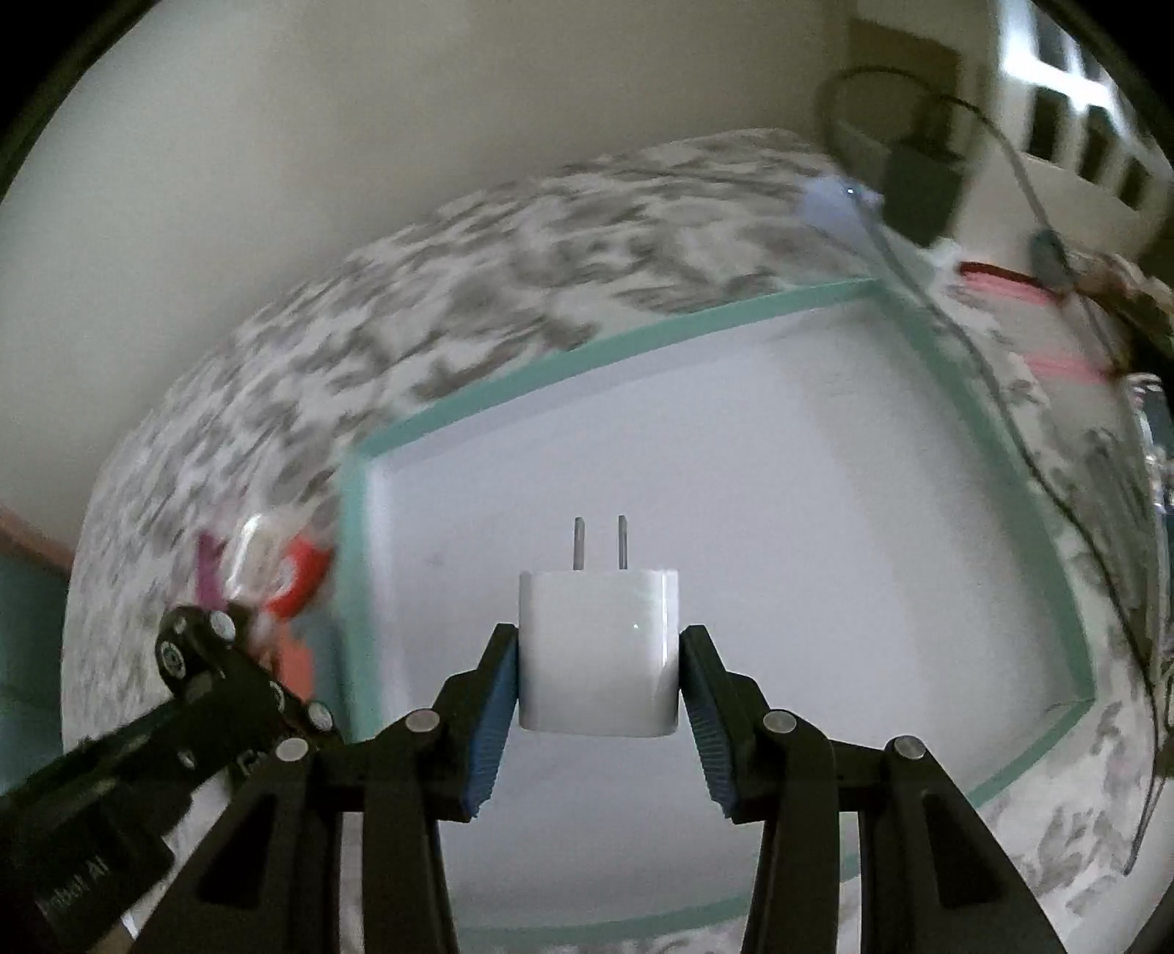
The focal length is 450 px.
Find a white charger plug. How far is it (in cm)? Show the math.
Position in the image: (596, 637)
Opposite edges: (519, 626), (677, 626)
Size in pixels = 677 - 519 = 158 px
Physical size ≈ 3.6 cm
Distance from the camera = focal length × physical size / size in pixels = 450 × 3.6 / 158 = 10.3 cm
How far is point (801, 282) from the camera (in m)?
0.226
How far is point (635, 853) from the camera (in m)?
0.137
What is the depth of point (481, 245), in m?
0.308
